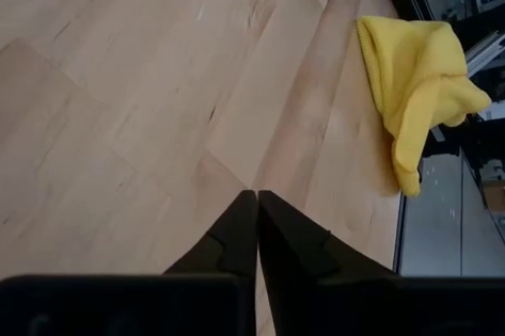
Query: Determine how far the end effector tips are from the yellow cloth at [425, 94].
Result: The yellow cloth at [425, 94] is 11.3 in away.
